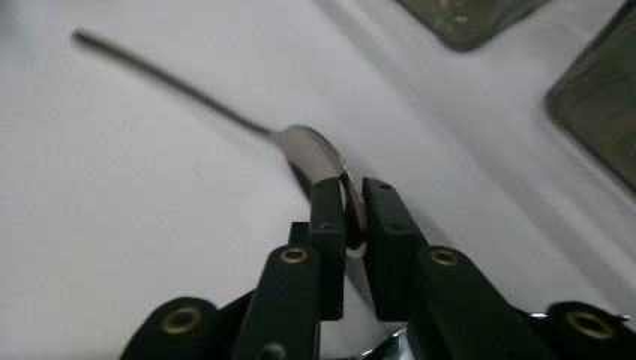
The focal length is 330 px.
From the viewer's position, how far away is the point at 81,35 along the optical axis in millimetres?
174

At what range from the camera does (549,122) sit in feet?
0.389

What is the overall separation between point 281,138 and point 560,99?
10.0 cm

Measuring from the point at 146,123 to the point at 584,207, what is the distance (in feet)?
0.563

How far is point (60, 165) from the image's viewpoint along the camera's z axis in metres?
0.143

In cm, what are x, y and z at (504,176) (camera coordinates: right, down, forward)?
(6.5, -0.1, 11.3)

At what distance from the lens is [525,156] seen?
0.115 metres

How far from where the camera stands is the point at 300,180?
4.48 inches

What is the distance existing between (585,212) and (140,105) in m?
0.180

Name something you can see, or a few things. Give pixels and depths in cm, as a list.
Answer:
- spoon (318,153): 10.5 cm

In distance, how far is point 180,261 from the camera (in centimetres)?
11.8

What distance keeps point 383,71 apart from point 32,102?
0.171 m

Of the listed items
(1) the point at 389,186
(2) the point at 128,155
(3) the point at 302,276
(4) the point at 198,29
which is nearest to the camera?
(3) the point at 302,276

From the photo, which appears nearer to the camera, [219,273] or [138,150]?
[219,273]

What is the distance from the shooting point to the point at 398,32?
0.469 feet

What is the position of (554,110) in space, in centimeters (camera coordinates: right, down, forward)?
(8.4, -2.5, 11.5)

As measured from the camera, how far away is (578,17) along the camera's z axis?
0.134 m

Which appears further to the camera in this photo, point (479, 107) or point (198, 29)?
point (198, 29)
